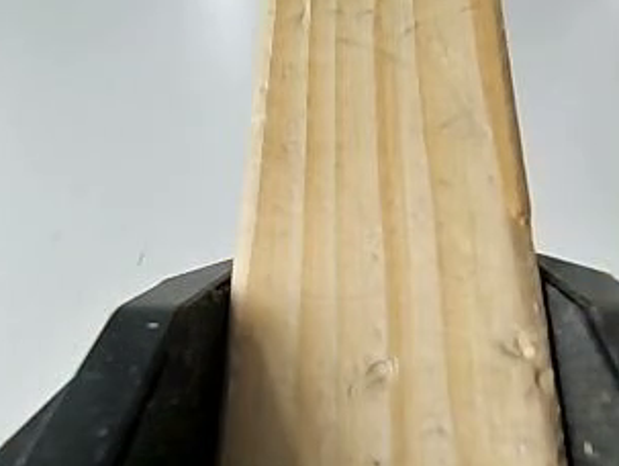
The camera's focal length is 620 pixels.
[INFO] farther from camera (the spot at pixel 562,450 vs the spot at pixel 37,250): The spot at pixel 37,250.
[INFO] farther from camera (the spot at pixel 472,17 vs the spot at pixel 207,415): The spot at pixel 472,17.
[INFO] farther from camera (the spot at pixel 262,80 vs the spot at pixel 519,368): The spot at pixel 262,80.
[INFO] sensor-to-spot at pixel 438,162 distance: 8.9 centimeters.
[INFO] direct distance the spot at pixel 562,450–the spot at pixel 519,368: 1.0 centimeters.
